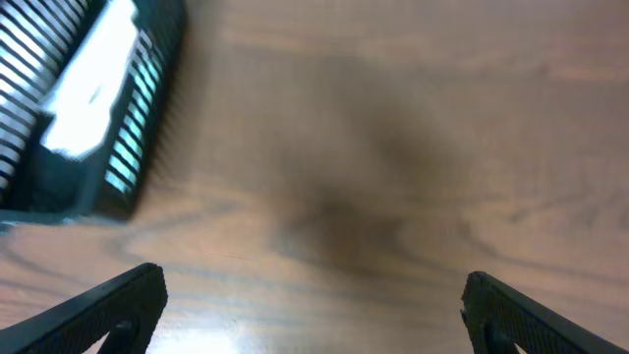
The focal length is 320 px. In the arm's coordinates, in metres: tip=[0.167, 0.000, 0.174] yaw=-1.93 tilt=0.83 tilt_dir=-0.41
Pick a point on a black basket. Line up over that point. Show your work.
Black basket: pixel (60, 188)
Where the gripper would land: (301, 305)
Error right in the picture ≈ -0.217 m
Error up in the picture ≈ 0.094 m
Picture right, in the arm's axes = (cos(yaw), sin(yaw)) = (cos(-1.93), sin(-1.93)) = (-0.352, -0.936)
Picture up, in the arm's axes = (-sin(yaw), cos(yaw)) = (0.936, -0.352)
Move = error right × picture right + error up × picture up = -0.217 × (-0.352, -0.936) + 0.094 × (0.936, -0.352) = (0.164, 0.170) m
Target = tip + move = (0.167, 0.000) + (0.164, 0.170) = (0.331, 0.170) m
Distance to move = √(0.164² + 0.170²) = 0.236 m
Already lined up (within 0.02 m)? 0.236 ≥ 0.02, so no
